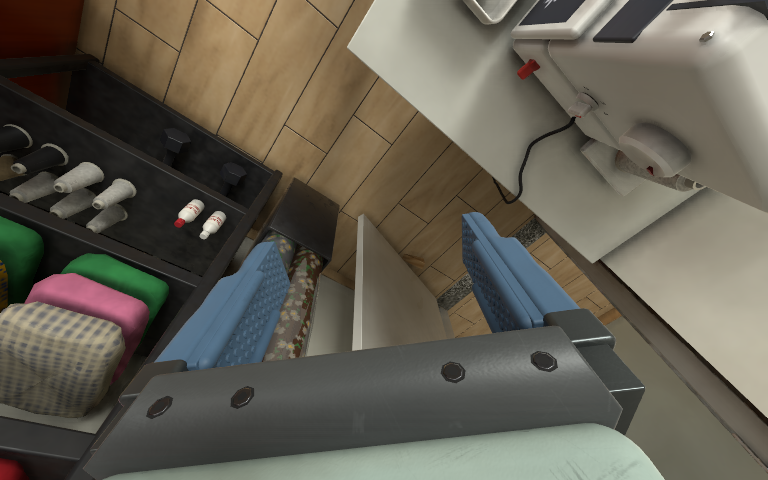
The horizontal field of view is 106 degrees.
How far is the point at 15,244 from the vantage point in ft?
1.759

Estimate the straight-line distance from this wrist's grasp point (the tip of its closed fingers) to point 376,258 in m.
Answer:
1.110

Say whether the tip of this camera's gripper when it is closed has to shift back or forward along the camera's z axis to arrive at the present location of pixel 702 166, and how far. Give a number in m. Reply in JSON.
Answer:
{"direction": "forward", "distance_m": 0.111}

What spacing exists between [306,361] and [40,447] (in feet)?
1.969

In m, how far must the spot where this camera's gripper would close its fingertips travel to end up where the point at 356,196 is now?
1.249

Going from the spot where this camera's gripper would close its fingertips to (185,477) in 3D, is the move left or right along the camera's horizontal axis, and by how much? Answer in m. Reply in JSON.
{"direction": "left", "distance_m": 0.026}

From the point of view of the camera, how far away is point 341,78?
109.5 centimetres

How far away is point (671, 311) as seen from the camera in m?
0.502

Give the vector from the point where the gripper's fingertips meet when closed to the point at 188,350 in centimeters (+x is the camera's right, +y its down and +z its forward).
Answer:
(-5.2, 2.7, -6.6)

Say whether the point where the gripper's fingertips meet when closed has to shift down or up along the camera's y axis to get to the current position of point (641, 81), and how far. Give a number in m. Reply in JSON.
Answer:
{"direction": "up", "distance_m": 0.130}

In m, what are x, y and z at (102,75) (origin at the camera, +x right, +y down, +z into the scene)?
(-0.971, -0.567, 1.001)

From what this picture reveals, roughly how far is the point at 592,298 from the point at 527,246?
2.327ft

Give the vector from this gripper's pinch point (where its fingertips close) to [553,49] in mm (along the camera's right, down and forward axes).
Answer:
(186, -207, 153)

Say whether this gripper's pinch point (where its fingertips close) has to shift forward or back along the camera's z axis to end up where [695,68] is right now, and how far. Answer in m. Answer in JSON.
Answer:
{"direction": "forward", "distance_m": 0.025}

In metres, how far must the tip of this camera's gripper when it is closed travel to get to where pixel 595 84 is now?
0.305

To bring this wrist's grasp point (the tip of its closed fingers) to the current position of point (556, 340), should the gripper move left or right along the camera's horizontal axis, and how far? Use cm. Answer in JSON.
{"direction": "right", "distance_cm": 4.3}

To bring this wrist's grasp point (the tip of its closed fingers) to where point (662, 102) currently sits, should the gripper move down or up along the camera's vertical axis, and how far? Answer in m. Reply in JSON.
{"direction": "up", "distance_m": 0.115}

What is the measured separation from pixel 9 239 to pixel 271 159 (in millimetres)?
830

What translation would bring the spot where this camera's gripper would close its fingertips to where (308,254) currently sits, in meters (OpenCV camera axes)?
(-0.257, 0.045, 0.861)

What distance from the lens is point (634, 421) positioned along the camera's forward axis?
1.600 metres
